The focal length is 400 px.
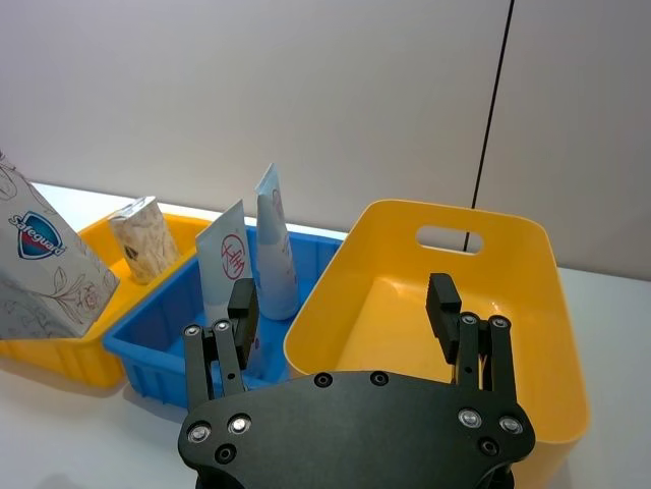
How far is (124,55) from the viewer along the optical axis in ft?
2.13

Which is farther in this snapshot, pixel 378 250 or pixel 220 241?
pixel 378 250

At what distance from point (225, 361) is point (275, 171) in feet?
0.93

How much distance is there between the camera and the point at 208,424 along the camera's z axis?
0.359ft

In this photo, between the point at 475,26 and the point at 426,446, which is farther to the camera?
the point at 475,26

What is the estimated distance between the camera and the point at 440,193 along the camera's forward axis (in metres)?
0.61

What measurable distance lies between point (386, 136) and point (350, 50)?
12.7 centimetres

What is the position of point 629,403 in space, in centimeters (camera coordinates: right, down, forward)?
(29.4, 15.7, 38.6)

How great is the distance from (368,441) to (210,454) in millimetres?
40

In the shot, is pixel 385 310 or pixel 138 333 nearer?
pixel 138 333

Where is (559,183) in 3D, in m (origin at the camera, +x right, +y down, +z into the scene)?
(0.322, -0.081, 0.549)

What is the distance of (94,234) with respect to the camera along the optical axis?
0.53m

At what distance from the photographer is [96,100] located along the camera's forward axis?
708 millimetres

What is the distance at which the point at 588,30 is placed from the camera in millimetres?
458

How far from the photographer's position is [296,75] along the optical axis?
0.58m

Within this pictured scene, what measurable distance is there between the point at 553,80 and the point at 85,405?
633 mm

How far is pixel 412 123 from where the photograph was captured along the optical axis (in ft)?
1.87
